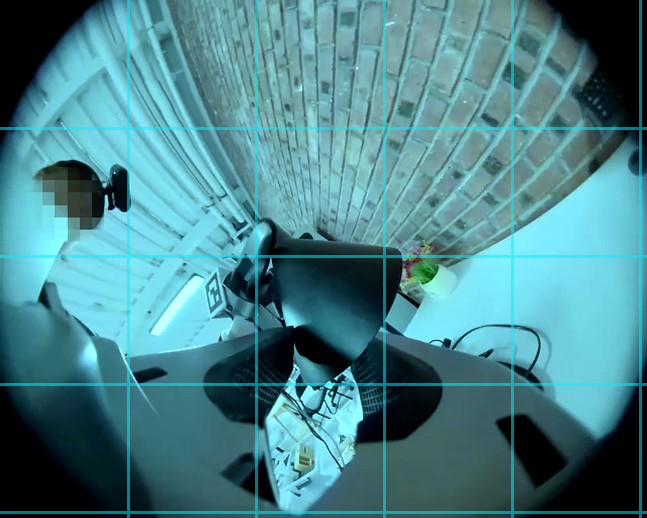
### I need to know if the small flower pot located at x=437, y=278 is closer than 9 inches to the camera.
no

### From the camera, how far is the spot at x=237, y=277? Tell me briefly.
7.4 inches or so.

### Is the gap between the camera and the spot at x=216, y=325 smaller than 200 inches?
yes

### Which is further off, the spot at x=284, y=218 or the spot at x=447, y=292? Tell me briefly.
Probably the spot at x=284, y=218.

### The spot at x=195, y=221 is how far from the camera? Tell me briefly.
That's 58.6 inches.

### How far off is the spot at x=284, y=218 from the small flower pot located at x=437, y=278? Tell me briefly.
About 48.9 inches, straight-line.

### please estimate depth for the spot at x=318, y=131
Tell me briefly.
Looks like 16.9 inches.

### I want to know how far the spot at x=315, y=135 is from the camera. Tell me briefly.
Around 17.7 inches.

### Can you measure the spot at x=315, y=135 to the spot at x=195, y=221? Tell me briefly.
They're about 72.5 inches apart.

